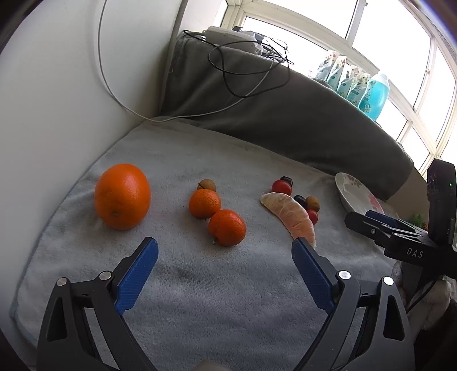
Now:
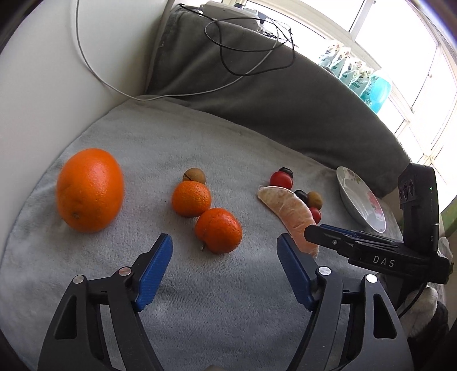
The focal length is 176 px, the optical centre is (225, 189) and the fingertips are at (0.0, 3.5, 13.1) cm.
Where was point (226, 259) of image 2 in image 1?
[233, 251]
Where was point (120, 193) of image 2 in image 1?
[148, 198]
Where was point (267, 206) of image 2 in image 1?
[268, 210]
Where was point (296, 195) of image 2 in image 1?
[294, 199]
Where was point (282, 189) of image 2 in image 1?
[281, 194]
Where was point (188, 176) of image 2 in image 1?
[201, 185]
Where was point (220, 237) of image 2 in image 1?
[228, 231]
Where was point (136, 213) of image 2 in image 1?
[160, 216]
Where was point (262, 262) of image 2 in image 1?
[263, 254]
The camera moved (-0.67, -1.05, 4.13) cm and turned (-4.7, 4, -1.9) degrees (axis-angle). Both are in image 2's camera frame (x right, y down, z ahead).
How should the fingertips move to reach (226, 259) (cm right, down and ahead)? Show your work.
Same point in image 1: (233, 251)
Lens distortion: small
Without the rotation = (233, 251) rotated by (4.7, -4, 1.9) degrees = (219, 235)
Disparity in y = 235 − 259 = -24 px
Pixels from centre = 235 − 189 = 46 px
Depth = (focal length × move down − pixels from centre × move ahead) ÷ disparity = (176 × (-1.05) − 46 × 4.13) ÷ (-24) = (-184.8 − 189.98) ÷ (-24) = -374.78 ÷ (-24) = 15.6 cm
Right of the camera ≈ 0.1 cm
Down from the camera ≈ 6.6 cm
From the fingertips = (right, down, depth) − fingertips = (0.1, 6.6, 15.6) − (0.0, 3.5, 13.1) = (0.1, 3.1, 2.5) cm
Is that point where the fingertips would close? no
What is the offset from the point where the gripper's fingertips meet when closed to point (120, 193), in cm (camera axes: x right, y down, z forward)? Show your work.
Same point in image 1: (148, 198)
Lens distortion: too large to triangulate
Depth ≈ 12.5 cm
Right of the camera ≈ -8.5 cm
Down from the camera ≈ 0.3 cm
From the fingertips = (right, down, depth) − fingertips = (-8.5, 0.3, 12.5) − (0.0, 3.5, 13.1) = (-8.5, -3.2, -0.6) cm
Is that point where the fingertips would close? no
